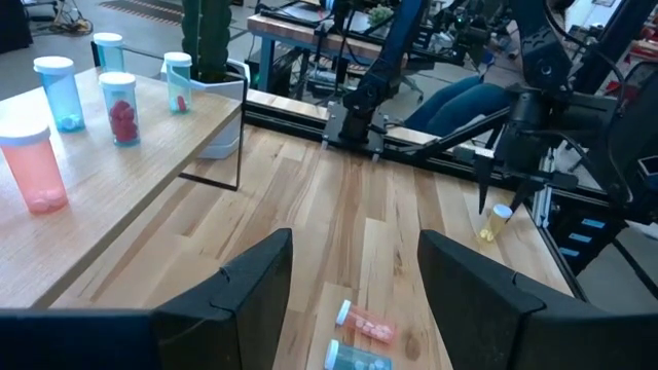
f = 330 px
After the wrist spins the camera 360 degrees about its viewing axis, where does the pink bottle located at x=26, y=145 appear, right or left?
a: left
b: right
a
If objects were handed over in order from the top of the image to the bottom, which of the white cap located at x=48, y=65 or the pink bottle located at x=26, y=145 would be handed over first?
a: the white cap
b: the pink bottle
a
